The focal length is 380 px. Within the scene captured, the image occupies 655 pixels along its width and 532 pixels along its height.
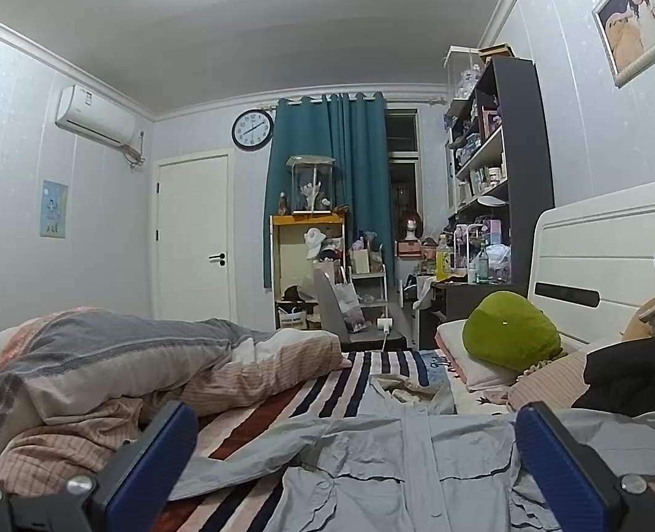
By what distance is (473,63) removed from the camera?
2319 mm

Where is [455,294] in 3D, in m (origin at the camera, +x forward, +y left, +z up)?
(1.699, -0.602, -0.132)

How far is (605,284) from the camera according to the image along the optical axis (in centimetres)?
98.1

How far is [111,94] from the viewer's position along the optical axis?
2.771m

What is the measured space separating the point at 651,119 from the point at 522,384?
97.3 centimetres

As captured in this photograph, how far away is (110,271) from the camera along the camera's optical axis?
2.967 meters

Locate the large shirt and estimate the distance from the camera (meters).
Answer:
[408,524], 0.448 meters

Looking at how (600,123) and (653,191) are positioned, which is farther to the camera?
(600,123)

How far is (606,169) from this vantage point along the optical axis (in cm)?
113.4

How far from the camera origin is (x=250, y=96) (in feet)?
11.271

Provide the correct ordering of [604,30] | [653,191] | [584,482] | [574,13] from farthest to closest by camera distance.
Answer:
[574,13]
[604,30]
[653,191]
[584,482]

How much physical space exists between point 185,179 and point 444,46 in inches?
105.61

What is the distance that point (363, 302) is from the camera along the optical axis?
10.360 ft

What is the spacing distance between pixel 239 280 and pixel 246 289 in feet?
0.357

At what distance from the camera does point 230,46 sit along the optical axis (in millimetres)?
2499

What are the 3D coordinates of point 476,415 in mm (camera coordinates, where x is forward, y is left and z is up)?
(694, -308, -311)

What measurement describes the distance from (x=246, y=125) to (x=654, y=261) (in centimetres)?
348.9

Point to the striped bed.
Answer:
(261,420)

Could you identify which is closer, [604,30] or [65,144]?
[604,30]
